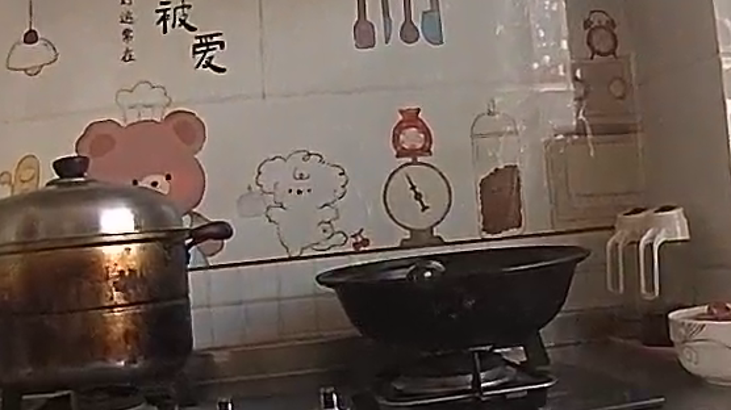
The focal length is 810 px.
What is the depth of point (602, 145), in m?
1.286
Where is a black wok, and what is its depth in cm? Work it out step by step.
Location: (463, 298)
Edges: (345, 308), (567, 293)
Size in pixels = sqrt((567 - 345)**2 + (308 - 293)**2) = 223 px
True size ~ 24.8 cm
Distance from the camera = focal length * true size / size in pixels = 810 * 24.8 / 223 = 90.1 cm
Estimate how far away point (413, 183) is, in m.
1.209
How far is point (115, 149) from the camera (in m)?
1.094
